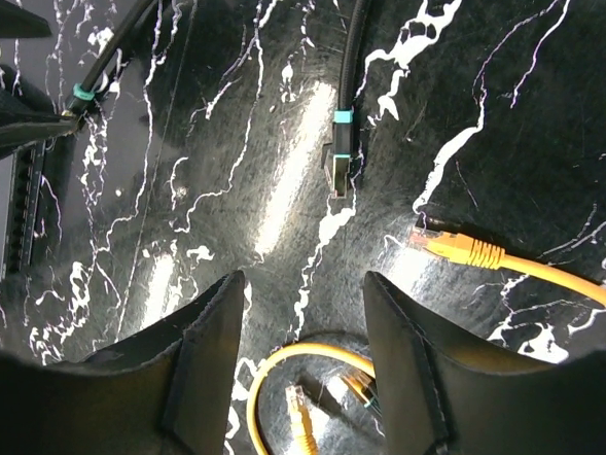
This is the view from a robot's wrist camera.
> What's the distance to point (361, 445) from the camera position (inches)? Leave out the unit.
10.3
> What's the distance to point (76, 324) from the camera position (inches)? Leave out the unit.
14.7
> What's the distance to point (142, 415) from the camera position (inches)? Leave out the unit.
2.3
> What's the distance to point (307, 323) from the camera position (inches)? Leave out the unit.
10.0
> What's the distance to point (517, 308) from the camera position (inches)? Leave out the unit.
7.6
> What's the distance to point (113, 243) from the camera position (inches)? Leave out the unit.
12.4
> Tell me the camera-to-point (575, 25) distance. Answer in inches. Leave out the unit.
6.1
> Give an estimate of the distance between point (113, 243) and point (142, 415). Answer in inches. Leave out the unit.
11.2
